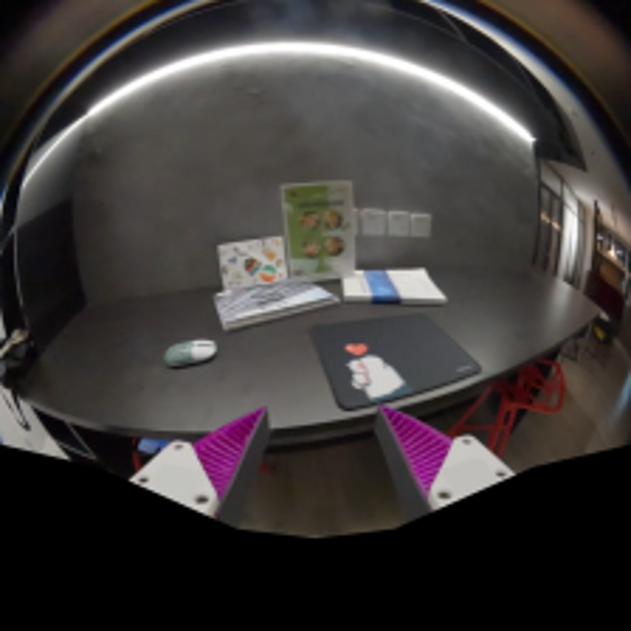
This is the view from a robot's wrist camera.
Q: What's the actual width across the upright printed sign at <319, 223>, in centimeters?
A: 21.7 centimeters
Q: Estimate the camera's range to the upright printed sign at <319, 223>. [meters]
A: 0.710 meters from the camera.
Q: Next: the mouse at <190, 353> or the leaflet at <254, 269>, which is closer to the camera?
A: The mouse, it seems.
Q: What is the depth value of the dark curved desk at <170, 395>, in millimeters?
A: 339 millimeters or so.
